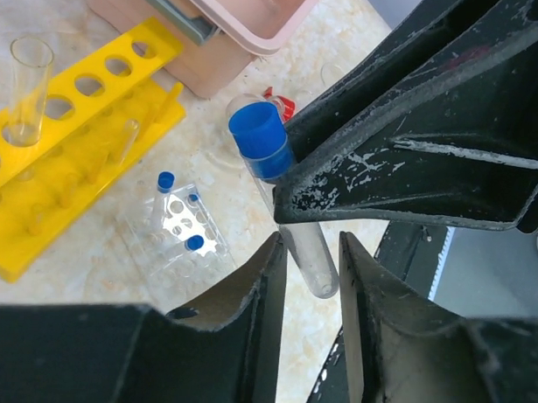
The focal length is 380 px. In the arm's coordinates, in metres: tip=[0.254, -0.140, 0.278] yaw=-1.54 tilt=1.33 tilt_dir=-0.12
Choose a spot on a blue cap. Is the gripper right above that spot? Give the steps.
Blue cap: at (255, 125)
Spot straight below the gripper: (311, 242)
Offset right in the picture: about -0.047 m
Offset up in the picture: about 0.008 m
Picture right, in the arm's axes = (cos(yaw), sin(yaw)) = (cos(-1.54), sin(-1.54)) = (0.031, -1.000)
Picture up, in the arm's axes = (-sin(yaw), cos(yaw)) = (1.000, 0.031)
Move = offset right * picture right + offset up * picture up = -0.047 * (0.031, -1.000) + 0.008 * (1.000, 0.031) = (0.007, 0.047) m
Target = tip + move = (0.254, -0.140) + (0.007, 0.047) = (0.261, -0.093) m
Length of the move = sqrt(0.007^2 + 0.047^2) = 0.048 m
Lined up (within 0.02 m)? 0.048 >= 0.02, so no
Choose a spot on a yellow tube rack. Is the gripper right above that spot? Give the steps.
Yellow tube rack: at (7, 208)
Spot straight below the gripper: (311, 242)
Offset right in the picture: about -0.139 m
Offset up in the picture: about 0.068 m
Picture right, in the arm's axes = (cos(yaw), sin(yaw)) = (cos(-1.54), sin(-1.54)) = (0.031, -1.000)
Picture up, in the arm's axes = (-sin(yaw), cos(yaw)) = (1.000, 0.031)
Move = offset right * picture right + offset up * picture up = -0.139 * (0.031, -1.000) + 0.068 * (1.000, 0.031) = (0.064, 0.141) m
Target = tip + move = (0.254, -0.140) + (0.064, 0.141) = (0.318, 0.001) m
Length of the move = sqrt(0.064^2 + 0.141^2) = 0.155 m
Lined up (within 0.02 m)? 0.155 >= 0.02, so no
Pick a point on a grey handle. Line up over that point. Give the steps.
Grey handle: at (198, 29)
Spot straight below the gripper: (311, 242)
Offset right in the picture: about -0.032 m
Offset up in the picture: about 0.228 m
Picture right, in the arm's axes = (cos(yaw), sin(yaw)) = (cos(-1.54), sin(-1.54)) = (0.031, -1.000)
Picture up, in the arm's axes = (-sin(yaw), cos(yaw)) = (1.000, 0.031)
Move = offset right * picture right + offset up * picture up = -0.032 * (0.031, -1.000) + 0.228 * (1.000, 0.031) = (0.227, 0.039) m
Target = tip + move = (0.254, -0.140) + (0.227, 0.039) = (0.481, -0.101) m
Length of the move = sqrt(0.227^2 + 0.039^2) = 0.230 m
Lined up before the move (within 0.02 m)? 0.230 >= 0.02, so no
